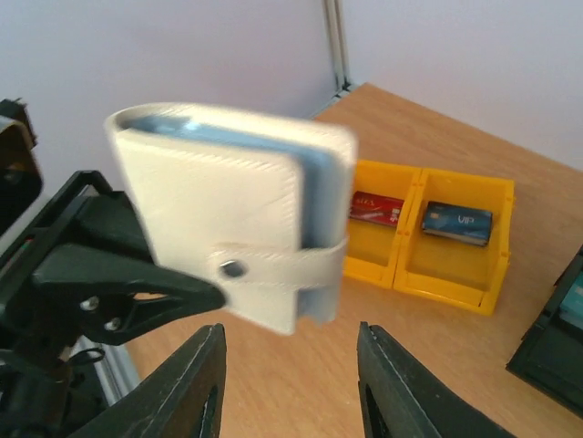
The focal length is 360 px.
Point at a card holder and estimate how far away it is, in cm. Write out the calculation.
Location: (223, 207)
Edge pixels: (133, 202), (344, 234)
Span in pixels = √((344 − 133)² + (234 − 202)²) = 213 px
Physical span ≈ 8.1 cm
Distance = focal length × physical span / span in pixels = 360 × 8.1 / 213 = 13.7 cm
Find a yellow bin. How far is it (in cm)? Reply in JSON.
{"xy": [444, 269], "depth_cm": 50.0}
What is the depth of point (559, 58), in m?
0.48
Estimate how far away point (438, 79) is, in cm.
65.5
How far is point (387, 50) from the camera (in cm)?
71.0
